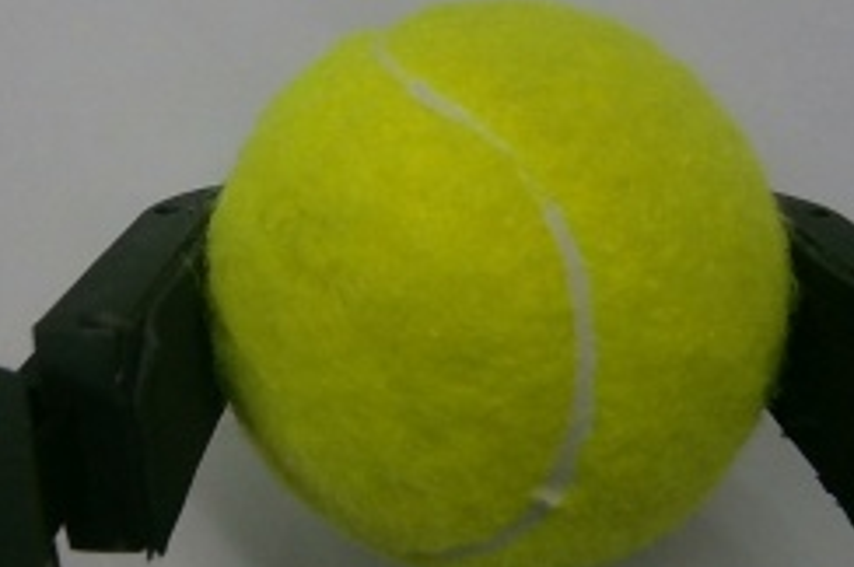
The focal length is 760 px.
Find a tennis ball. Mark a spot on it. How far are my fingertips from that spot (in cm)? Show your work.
Where the fingertips would meet: pixel (478, 236), depth ≈ 11.2 cm
Tennis ball: pixel (498, 271), depth ≈ 6.5 cm
Forward = object depth - fingertip depth = 6.5 - 11.2 = -4.7 cm
Right of the fingertips ≈ -0.2 cm
Down from the fingertips ≈ 0.0 cm
Distance = sqrt(forward^2 + right^2 + down^2) = sqrt((-4.7)^2 + (-0.2)^2 + 0.0^2) = 4.7 cm
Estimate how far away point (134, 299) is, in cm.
7.1
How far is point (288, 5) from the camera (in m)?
0.164
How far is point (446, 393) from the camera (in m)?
0.066
